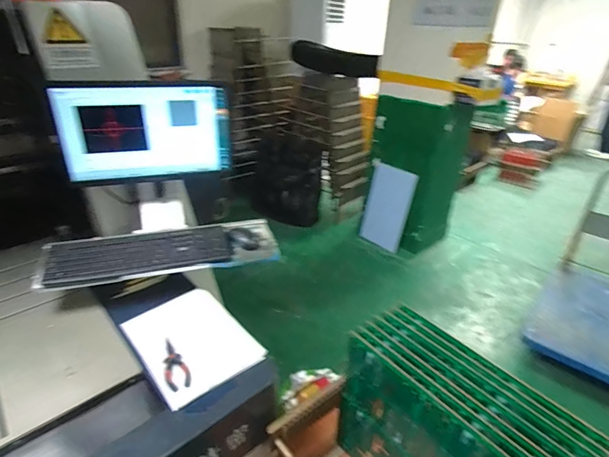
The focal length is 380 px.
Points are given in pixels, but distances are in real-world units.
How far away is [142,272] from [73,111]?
0.439m

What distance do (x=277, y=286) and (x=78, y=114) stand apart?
1775 mm

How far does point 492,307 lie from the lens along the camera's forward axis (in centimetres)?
235.8

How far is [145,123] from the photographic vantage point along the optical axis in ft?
3.302

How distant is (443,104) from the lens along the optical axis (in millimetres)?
2332

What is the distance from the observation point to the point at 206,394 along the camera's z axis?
2.536 ft

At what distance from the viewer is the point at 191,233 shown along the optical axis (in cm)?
106.7

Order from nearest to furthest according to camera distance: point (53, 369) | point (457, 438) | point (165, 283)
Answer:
point (457, 438), point (53, 369), point (165, 283)

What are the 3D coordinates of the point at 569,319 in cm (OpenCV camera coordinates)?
(143.2, 49.1, 204.8)

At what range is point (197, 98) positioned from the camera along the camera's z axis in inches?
40.47

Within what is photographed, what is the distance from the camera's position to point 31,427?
2.288ft

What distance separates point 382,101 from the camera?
2552 millimetres

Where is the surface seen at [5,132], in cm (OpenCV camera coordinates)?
(-107.7, -34.4, 136.2)

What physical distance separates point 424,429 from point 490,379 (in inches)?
6.50

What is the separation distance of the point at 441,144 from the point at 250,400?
2.157 meters

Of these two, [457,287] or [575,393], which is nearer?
[575,393]

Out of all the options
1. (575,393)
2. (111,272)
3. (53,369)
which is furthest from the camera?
(575,393)

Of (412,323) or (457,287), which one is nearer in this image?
(412,323)

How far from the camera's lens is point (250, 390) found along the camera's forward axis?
78.0 centimetres

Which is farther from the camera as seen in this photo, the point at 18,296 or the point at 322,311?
the point at 322,311

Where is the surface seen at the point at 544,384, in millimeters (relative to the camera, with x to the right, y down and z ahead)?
(1201, 781, 1892)

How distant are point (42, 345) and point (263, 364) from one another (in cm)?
51.5

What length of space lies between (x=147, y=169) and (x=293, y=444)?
0.855m
